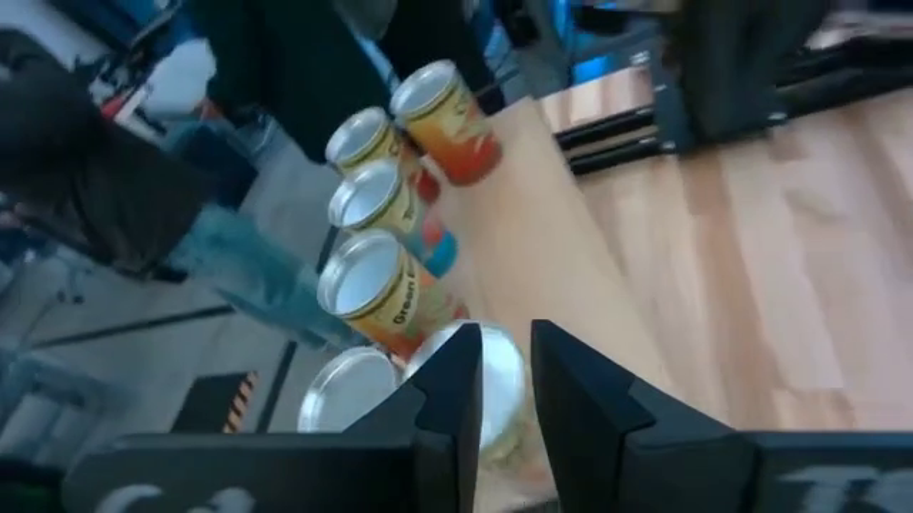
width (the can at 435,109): 5.9 centimeters
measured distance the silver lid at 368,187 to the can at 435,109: 8.8 centimeters
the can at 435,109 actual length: 11.2 centimeters
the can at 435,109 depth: 38.4 centimeters
